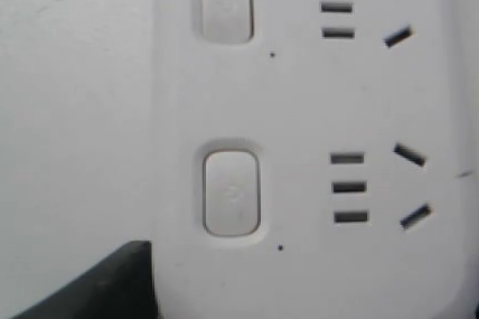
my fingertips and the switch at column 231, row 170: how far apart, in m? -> 0.04 metres
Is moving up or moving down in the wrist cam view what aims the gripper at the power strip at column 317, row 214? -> Up
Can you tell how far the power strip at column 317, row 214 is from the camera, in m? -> 0.11 metres
